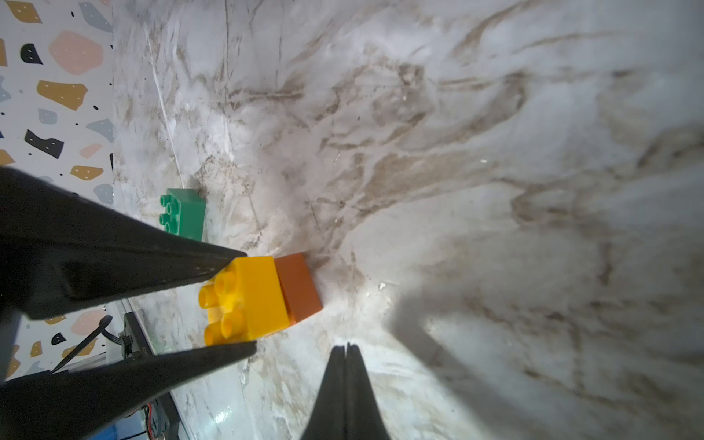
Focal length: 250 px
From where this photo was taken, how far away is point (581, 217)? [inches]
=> 2.7 in.
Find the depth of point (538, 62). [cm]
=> 7.2 cm.
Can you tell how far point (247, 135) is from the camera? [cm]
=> 16.4 cm.
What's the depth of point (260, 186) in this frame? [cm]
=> 15.9 cm.
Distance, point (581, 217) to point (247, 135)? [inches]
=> 6.7 in.
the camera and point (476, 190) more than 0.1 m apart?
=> No.
